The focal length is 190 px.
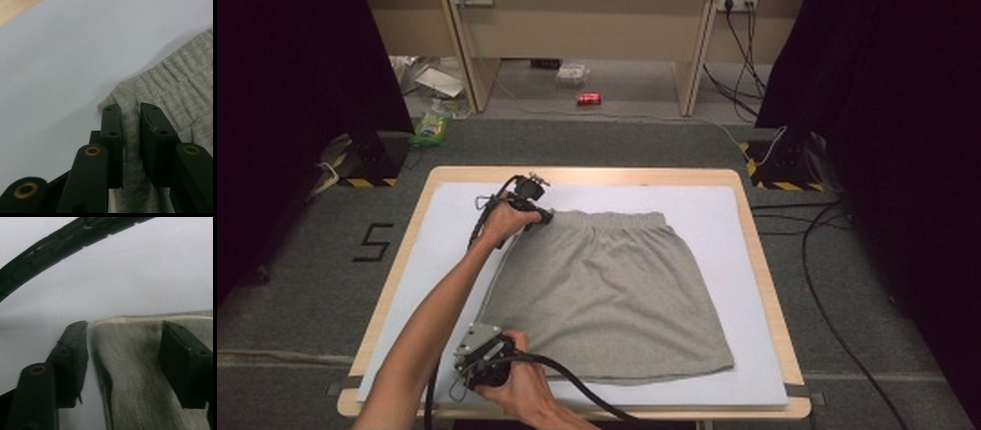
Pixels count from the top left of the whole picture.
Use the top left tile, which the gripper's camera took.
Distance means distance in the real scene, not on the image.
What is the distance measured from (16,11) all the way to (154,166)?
0.16 metres

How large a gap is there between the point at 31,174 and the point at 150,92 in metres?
0.08

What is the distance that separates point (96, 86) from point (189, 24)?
0.293 feet

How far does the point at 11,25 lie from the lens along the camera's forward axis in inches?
5.95

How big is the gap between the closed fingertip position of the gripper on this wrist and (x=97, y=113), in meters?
0.02

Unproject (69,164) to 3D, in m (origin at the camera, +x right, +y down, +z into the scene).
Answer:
(-0.022, 0.035, 0.116)

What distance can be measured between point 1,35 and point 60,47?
1.87 inches

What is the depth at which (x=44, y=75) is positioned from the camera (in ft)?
0.44

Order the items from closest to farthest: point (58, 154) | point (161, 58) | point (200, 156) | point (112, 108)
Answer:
1. point (200, 156)
2. point (112, 108)
3. point (58, 154)
4. point (161, 58)

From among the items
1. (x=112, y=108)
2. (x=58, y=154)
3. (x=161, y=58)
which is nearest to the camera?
(x=112, y=108)

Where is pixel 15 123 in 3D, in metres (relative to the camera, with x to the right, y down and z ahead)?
(-0.058, 0.011, 0.125)

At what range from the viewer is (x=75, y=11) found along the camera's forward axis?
15.4 centimetres

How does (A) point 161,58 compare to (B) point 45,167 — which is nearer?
(B) point 45,167

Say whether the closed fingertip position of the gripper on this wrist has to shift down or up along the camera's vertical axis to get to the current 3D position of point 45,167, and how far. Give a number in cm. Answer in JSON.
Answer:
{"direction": "down", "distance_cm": 2.9}

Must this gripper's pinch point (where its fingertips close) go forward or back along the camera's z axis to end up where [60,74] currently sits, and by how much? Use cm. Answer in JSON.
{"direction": "forward", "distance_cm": 2.2}

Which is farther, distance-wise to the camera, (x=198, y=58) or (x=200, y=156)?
(x=198, y=58)

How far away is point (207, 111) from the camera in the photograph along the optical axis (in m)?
0.10

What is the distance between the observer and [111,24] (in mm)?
149

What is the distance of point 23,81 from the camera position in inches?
5.29

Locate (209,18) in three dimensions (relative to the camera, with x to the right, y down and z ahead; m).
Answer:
(0.082, -0.069, 0.148)

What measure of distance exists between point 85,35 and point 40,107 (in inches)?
2.47

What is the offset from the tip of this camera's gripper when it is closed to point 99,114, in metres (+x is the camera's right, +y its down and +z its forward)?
(-0.019, -0.003, 0.011)

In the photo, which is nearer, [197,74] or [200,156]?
[200,156]

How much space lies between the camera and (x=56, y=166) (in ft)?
0.38

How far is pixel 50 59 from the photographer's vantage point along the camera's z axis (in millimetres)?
140

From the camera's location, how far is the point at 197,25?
147 mm

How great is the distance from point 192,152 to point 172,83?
0.05 metres
